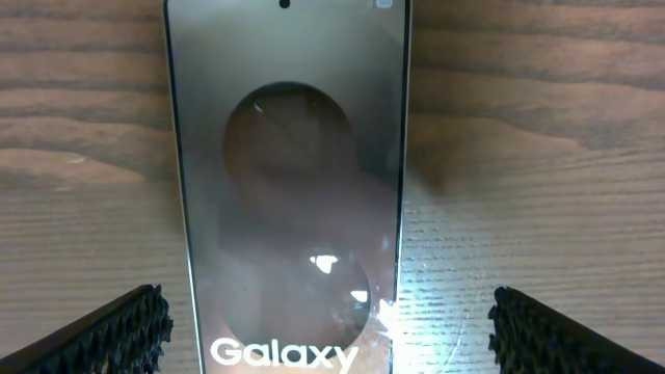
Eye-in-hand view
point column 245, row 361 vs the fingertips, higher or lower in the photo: lower
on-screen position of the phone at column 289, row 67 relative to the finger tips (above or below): above
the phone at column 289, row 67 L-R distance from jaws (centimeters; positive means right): -1.5
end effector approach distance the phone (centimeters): 5.0
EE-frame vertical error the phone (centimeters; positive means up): +5.9
